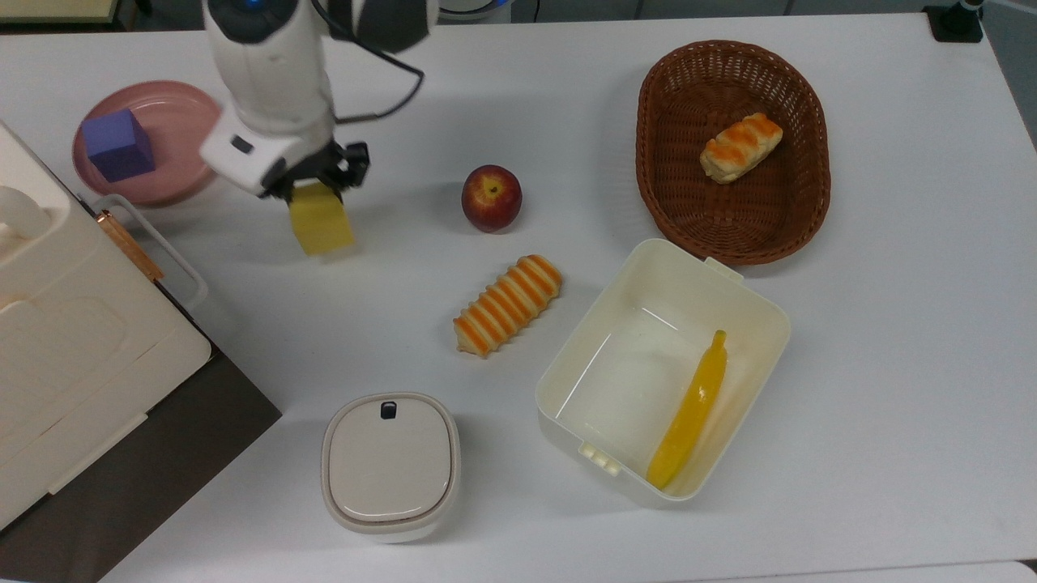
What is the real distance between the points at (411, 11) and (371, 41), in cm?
5.1
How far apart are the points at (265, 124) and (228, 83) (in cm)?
5.0
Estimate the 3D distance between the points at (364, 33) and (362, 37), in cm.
1.0
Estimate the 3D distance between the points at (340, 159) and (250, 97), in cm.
18.6
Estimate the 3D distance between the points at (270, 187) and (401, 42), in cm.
27.0
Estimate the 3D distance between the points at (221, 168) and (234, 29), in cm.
15.6
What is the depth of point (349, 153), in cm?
77.8
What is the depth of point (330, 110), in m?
0.67
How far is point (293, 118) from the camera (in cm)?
62.8
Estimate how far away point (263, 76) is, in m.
0.56
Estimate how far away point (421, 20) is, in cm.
62.1
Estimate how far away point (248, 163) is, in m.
0.65
